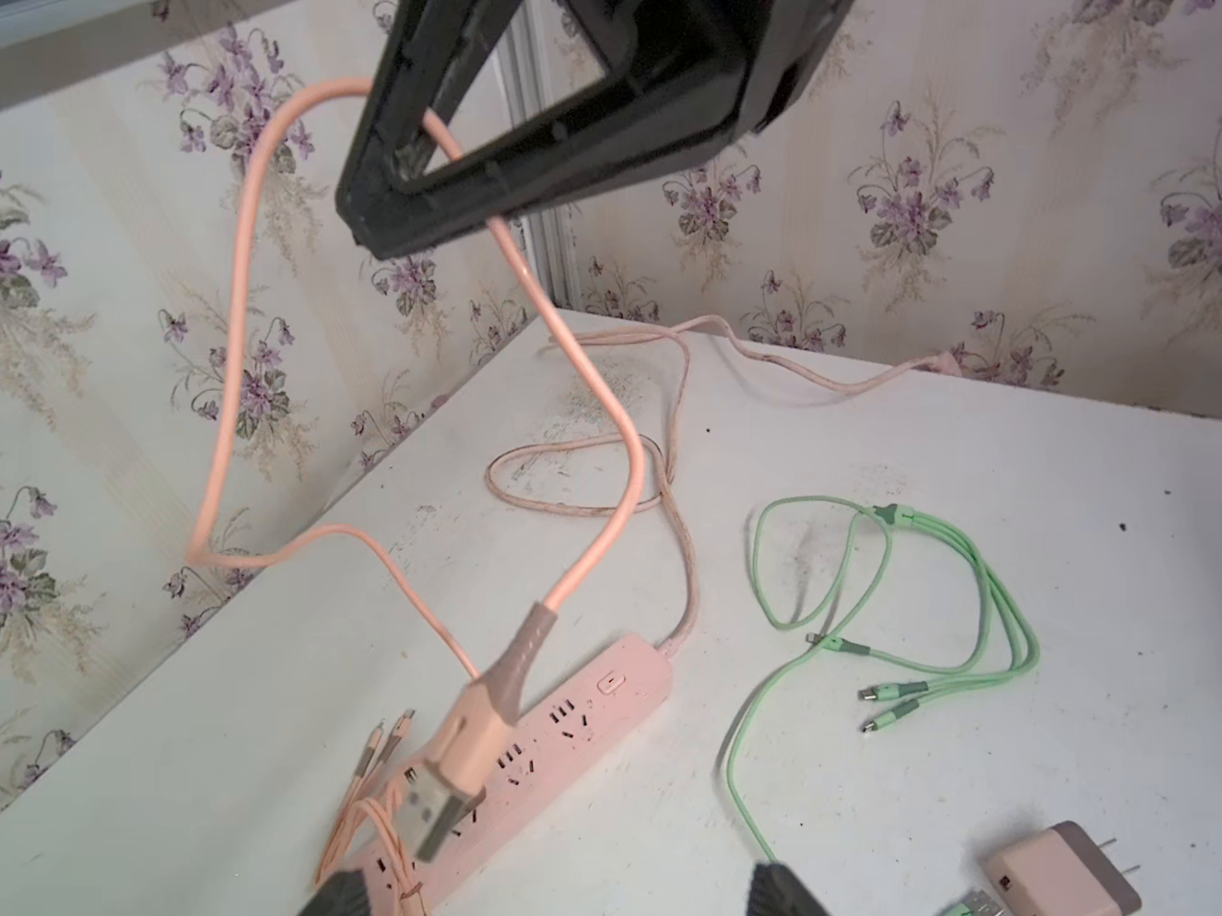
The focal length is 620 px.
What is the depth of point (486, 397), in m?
0.703
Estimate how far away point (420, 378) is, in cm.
72.0
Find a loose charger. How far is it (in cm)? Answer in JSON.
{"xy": [1057, 897], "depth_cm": 29.4}
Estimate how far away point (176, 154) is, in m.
0.460
